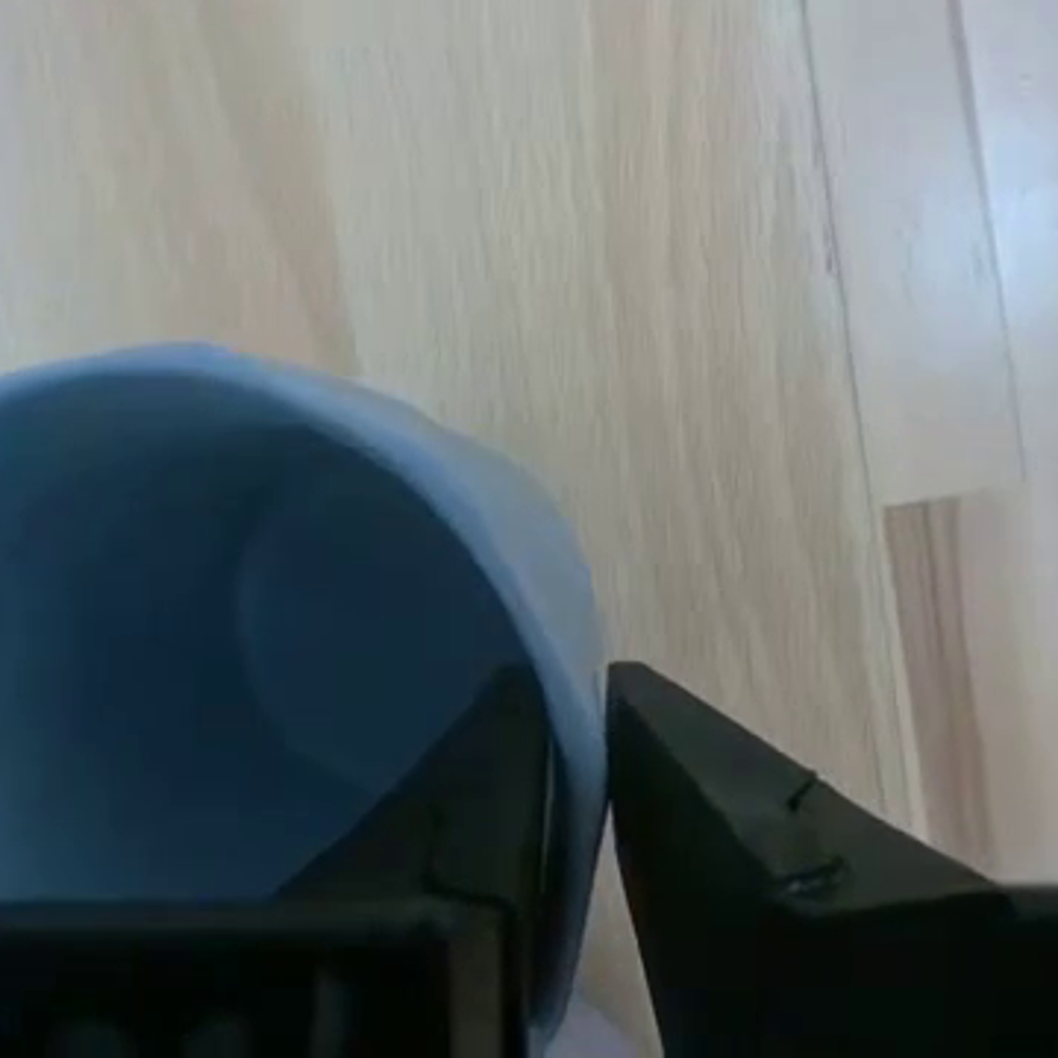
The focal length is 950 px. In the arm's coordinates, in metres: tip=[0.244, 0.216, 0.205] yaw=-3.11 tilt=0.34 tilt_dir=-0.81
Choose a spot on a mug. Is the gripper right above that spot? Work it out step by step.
Mug: pixel (66, 677)
Spot straight below the gripper: (623, 592)
Error right in the picture ≈ -0.072 m
Error up in the picture ≈ -0.005 m
Picture right, in the arm's axes = (cos(yaw), sin(yaw)) = (cos(-3.11), sin(-3.11)) = (-1.000, -0.032)
Picture up, in the arm's axes = (-sin(yaw), cos(yaw)) = (0.032, -1.000)
Move = error right * picture right + error up * picture up = -0.072 * (-1.000, -0.032) + (-0.005) * (0.032, -1.000) = (0.072, 0.007) m
Target = tip + move = (0.244, 0.216) + (0.072, 0.007) = (0.316, 0.223) m
Length of the move = sqrt(0.072^2 + 0.007^2) = 0.072 m
Lined up (within 0.02 m)? 0.072 >= 0.02, so no
